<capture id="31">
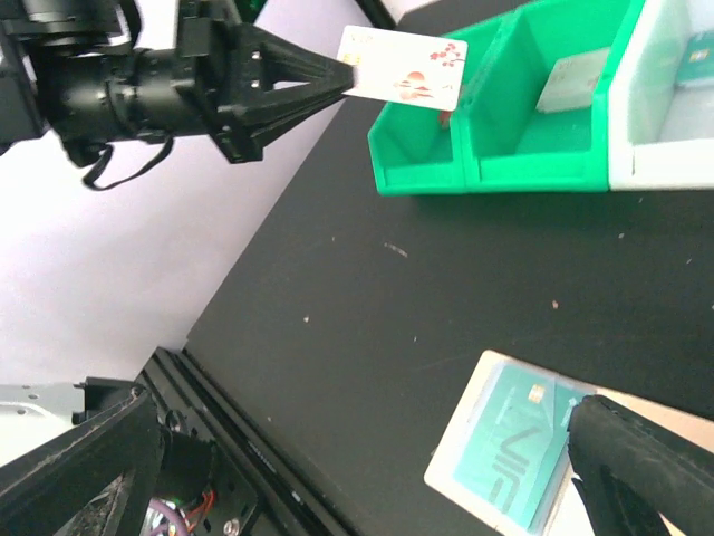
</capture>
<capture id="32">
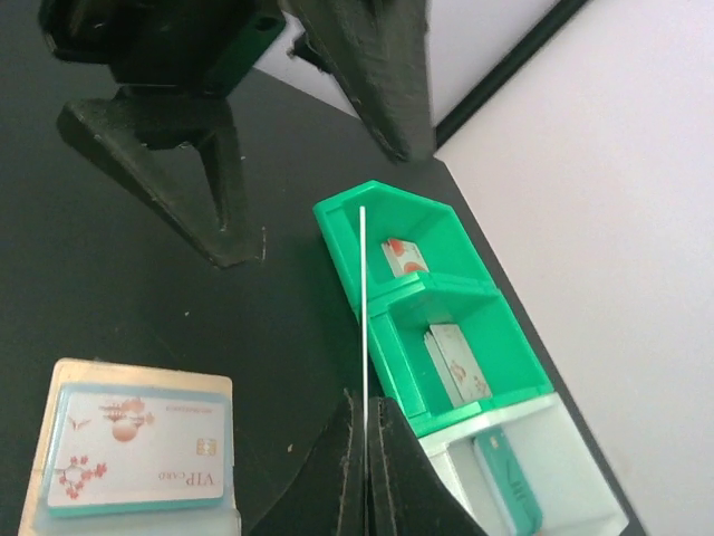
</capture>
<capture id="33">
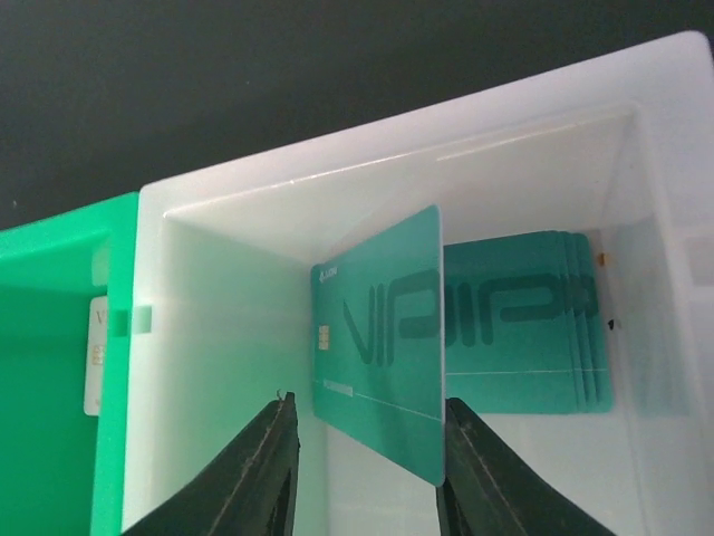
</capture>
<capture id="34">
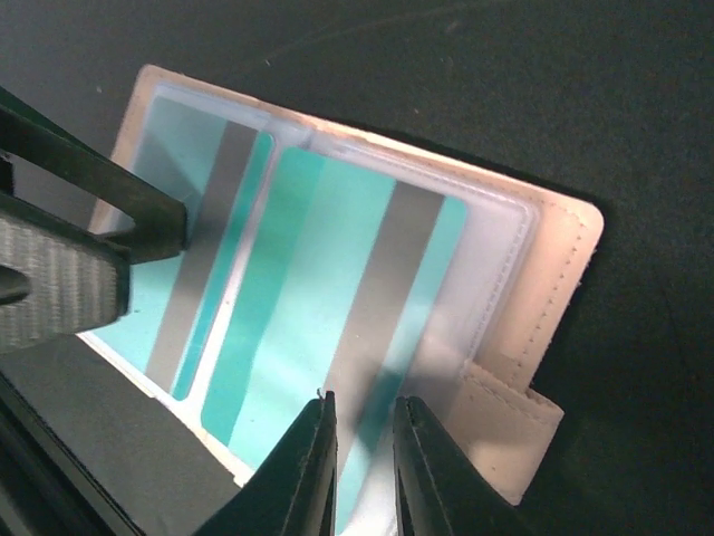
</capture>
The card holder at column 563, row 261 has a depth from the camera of 9.0 centimeters.
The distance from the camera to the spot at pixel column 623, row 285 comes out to 8.8 centimeters.
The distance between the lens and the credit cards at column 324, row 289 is 11.1 centimeters.
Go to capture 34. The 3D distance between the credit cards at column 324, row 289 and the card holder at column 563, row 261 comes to 5.6 centimeters.
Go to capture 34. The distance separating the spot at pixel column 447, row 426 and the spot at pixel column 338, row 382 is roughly 2.8 centimeters.
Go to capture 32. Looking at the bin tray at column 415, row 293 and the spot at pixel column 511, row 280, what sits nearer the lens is the bin tray at column 415, row 293.
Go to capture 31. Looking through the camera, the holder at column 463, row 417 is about 31.1 centimeters away.
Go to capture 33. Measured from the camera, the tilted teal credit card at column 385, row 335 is 11.1 centimeters away.
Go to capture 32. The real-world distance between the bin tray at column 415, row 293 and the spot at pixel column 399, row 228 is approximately 15.4 centimeters.
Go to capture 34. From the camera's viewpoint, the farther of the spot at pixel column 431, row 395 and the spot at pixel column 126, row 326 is the spot at pixel column 126, row 326.
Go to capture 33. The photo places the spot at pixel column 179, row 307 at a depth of 10.8 centimeters.
